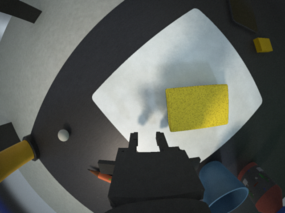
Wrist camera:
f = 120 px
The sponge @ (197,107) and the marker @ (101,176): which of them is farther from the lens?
the marker
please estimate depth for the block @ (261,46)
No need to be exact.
12 centimeters
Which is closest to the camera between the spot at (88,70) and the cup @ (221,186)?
the cup @ (221,186)
